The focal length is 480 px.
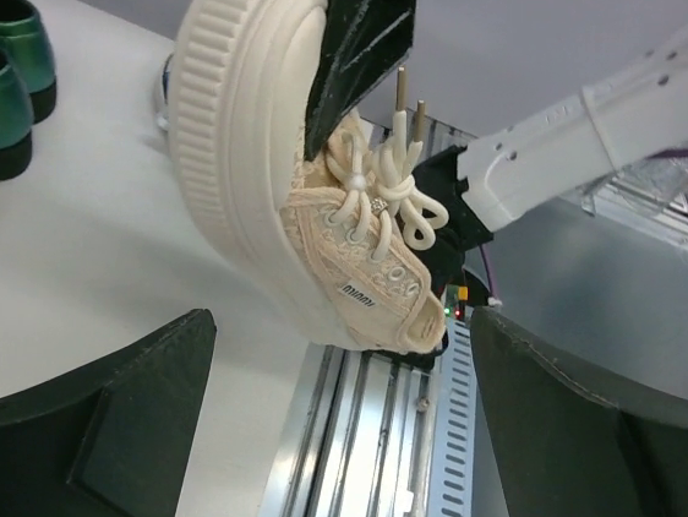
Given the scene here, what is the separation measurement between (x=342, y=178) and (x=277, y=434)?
0.818 ft

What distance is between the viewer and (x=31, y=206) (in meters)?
0.421

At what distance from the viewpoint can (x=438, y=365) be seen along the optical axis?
0.464 meters

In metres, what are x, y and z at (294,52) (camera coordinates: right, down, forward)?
(-0.017, -0.071, 0.165)

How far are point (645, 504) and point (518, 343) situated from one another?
48 mm

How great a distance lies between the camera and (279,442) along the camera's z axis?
376 millimetres

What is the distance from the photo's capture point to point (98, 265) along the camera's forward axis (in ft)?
1.346

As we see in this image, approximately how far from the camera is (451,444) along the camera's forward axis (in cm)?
42.0

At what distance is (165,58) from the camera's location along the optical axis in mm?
602

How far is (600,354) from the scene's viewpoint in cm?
53.8

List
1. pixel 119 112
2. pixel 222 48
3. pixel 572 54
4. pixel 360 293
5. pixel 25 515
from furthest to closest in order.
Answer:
pixel 572 54
pixel 119 112
pixel 360 293
pixel 222 48
pixel 25 515

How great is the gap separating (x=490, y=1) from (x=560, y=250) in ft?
1.069

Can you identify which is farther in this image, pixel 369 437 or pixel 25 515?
pixel 369 437

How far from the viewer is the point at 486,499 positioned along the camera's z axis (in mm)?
404

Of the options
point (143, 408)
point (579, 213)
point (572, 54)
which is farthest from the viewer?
point (579, 213)

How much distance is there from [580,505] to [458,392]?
38.8 cm

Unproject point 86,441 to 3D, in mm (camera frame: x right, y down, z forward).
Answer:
(-42, 30, 77)

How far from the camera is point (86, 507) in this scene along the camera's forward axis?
0.077 metres

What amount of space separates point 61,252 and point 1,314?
0.068m

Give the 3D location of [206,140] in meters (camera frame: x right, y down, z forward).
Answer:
(-0.049, -0.042, 0.170)

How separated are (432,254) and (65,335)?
0.982 feet

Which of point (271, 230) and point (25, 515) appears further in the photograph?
point (271, 230)

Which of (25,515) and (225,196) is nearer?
(25,515)
